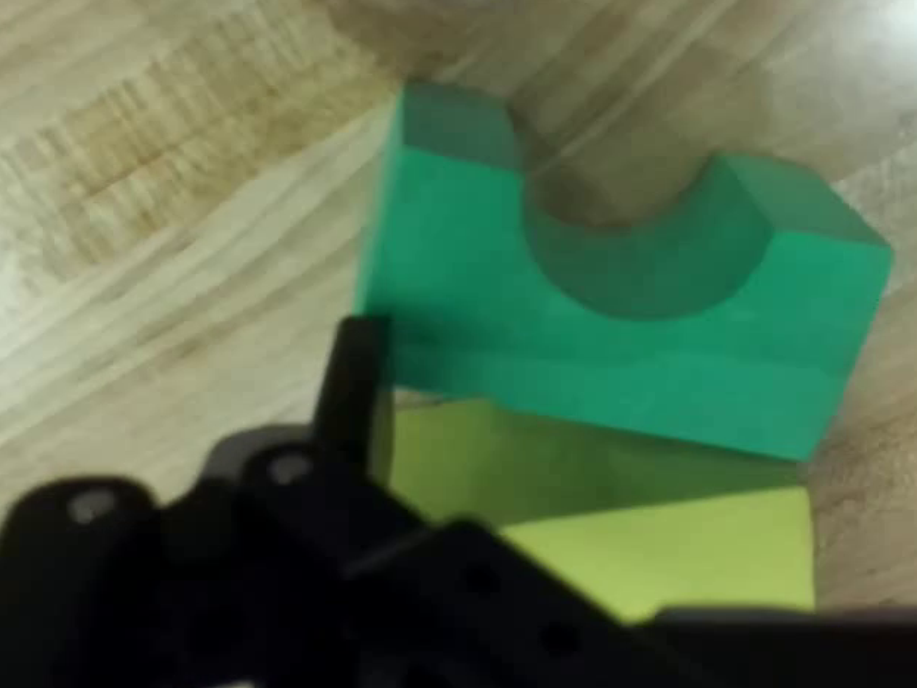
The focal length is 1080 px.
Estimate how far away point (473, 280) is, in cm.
15.2
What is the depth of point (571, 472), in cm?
17.6
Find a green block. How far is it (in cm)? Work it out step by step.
Position in the image: (676, 324)
Edge pixels: (373, 225), (864, 334)
Size in the image = sqrt((864 - 373)**2 + (334 - 225)**2) = 503 px
Real size ~ 7.4 cm
Depth = focal length * real size / size in the image = 1080 * 7.4 / 503 = 15.9 cm
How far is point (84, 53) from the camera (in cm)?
17.4
